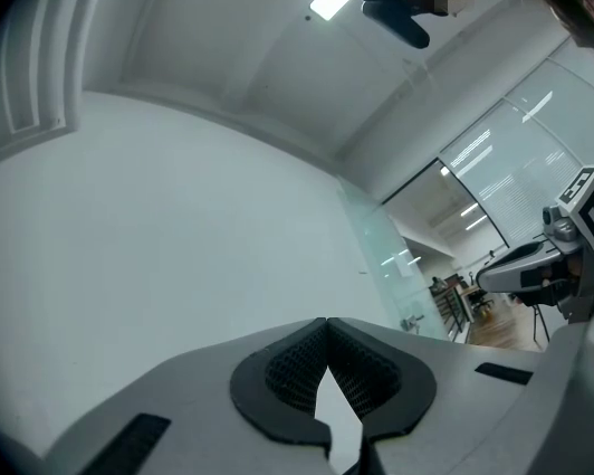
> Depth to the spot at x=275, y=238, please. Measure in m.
~0.846 m
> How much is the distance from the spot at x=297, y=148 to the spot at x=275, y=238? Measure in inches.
~63.6 in
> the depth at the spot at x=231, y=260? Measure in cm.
~66.1 cm
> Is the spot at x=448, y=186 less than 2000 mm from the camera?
no
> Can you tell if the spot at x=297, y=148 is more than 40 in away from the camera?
yes
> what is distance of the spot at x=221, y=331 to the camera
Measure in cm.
~50.0 cm
